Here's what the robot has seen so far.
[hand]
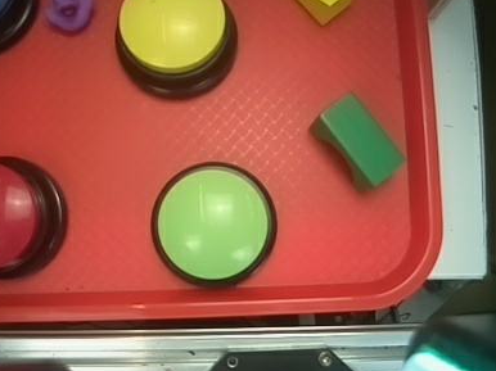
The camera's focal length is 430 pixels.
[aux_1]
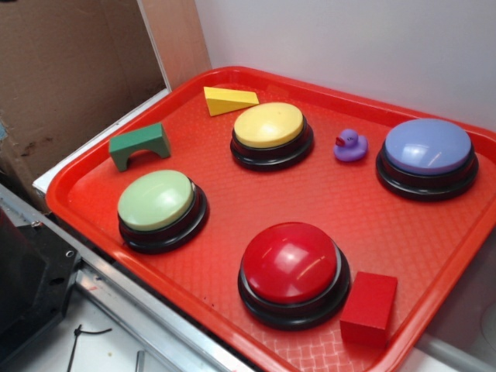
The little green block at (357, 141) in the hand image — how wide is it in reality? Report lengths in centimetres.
Best guess: 3.6 cm.

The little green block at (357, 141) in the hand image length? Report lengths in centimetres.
Approximately 6.7 cm.

